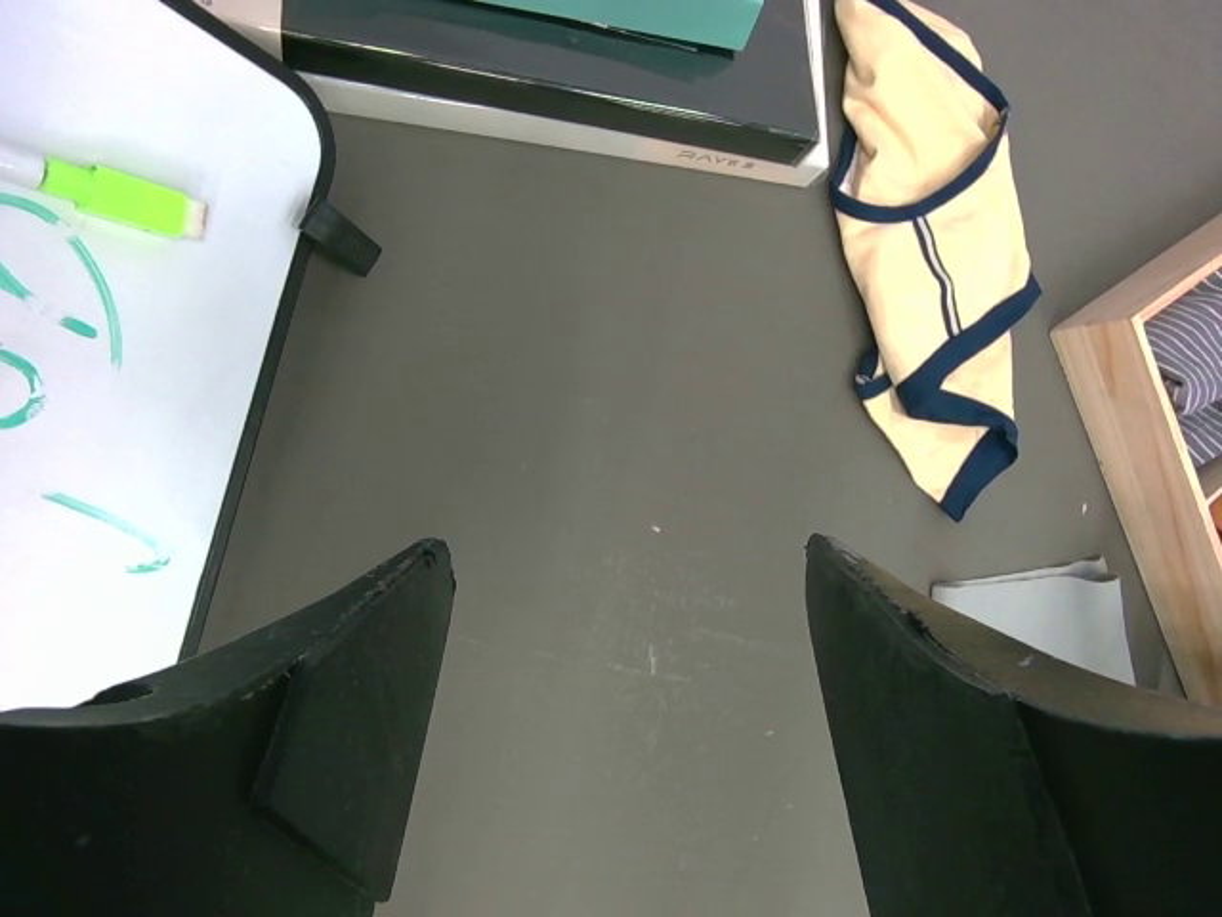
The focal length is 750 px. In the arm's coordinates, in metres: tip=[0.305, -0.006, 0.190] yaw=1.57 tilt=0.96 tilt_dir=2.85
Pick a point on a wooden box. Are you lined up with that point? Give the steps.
Wooden box: at (1159, 495)
Where the gripper would land if it went straight down: (473, 520)
Offset right in the image ~ 0.379 m
Offset up in the image ~ 0.006 m
Image right, in the arm's axes = (cos(yaw), sin(yaw)) = (cos(1.57), sin(1.57)) = (0.001, 1.000)
Image up, in the arm's axes = (-sin(yaw), cos(yaw)) = (-1.000, 0.001)
Move = offset right * image right + offset up * image up = 0.379 * (0.001, 1.000) + 0.006 * (-1.000, 0.001) = (-0.006, 0.379) m
New position = tip + move = (0.305, -0.006) + (-0.006, 0.379) = (0.299, 0.373) m
Distance to move = sqrt((-0.006)**2 + 0.379**2) = 0.379 m
Lined up (within 0.02 m)? 0.379 >= 0.02, so no
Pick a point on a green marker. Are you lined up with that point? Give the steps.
Green marker: at (104, 191)
Where the gripper would land if it went straight down: (473, 520)
Offset right in the image ~ -0.115 m
Offset up in the image ~ 0.095 m
Image right, in the arm's axes = (cos(yaw), sin(yaw)) = (cos(1.57), sin(1.57)) = (0.001, 1.000)
Image up, in the arm's axes = (-sin(yaw), cos(yaw)) = (-1.000, 0.001)
Move = offset right * image right + offset up * image up = -0.115 * (0.001, 1.000) + 0.095 * (-1.000, 0.001) = (-0.095, -0.115) m
New position = tip + move = (0.305, -0.006) + (-0.095, -0.115) = (0.210, -0.121) m
Distance to move = sqrt((-0.095)**2 + (-0.115)**2) = 0.149 m
Lined up (within 0.02 m)? 0.149 >= 0.02, so no
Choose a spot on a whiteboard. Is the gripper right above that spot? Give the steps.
Whiteboard: at (121, 415)
Where the gripper would land if it went straight down: (473, 520)
Offset right in the image ~ -0.116 m
Offset up in the image ~ 0.036 m
Image right, in the arm's axes = (cos(yaw), sin(yaw)) = (cos(1.57), sin(1.57)) = (0.001, 1.000)
Image up, in the arm's axes = (-sin(yaw), cos(yaw)) = (-1.000, 0.001)
Move = offset right * image right + offset up * image up = -0.116 * (0.001, 1.000) + 0.036 * (-1.000, 0.001) = (-0.036, -0.116) m
New position = tip + move = (0.305, -0.006) + (-0.036, -0.116) = (0.269, -0.122) m
Distance to move = sqrt((-0.036)**2 + (-0.116)**2) = 0.121 m
Lined up (within 0.02 m)? 0.121 >= 0.02, so no
